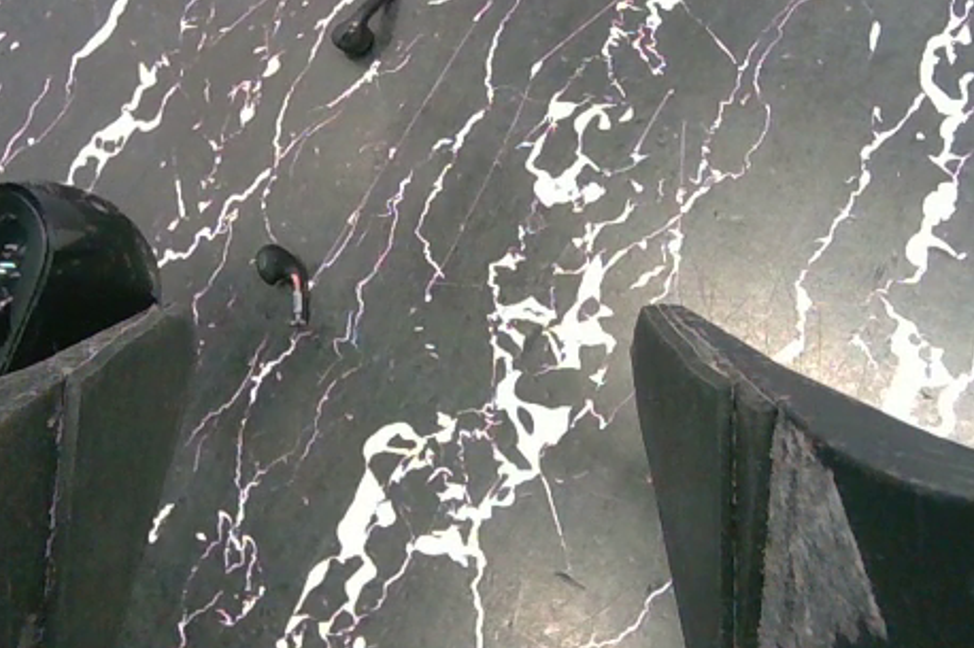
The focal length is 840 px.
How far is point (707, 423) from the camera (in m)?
0.109
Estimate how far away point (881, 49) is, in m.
0.278
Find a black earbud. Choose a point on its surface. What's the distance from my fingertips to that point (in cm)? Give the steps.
Where the fingertips would meet: at (411, 319), depth ≈ 14.9 cm
Black earbud: at (277, 264), depth ≈ 31.2 cm
Forward = object depth − fingertip depth = 31.2 − 14.9 = 16.3 cm
Right of the fingertips ≈ -5.9 cm
Down from the fingertips ≈ -0.2 cm
Total distance = √(forward² + right² + down²) = √(16.3² + (-5.9)² + (-0.2)²) = 17.3 cm
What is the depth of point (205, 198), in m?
0.343
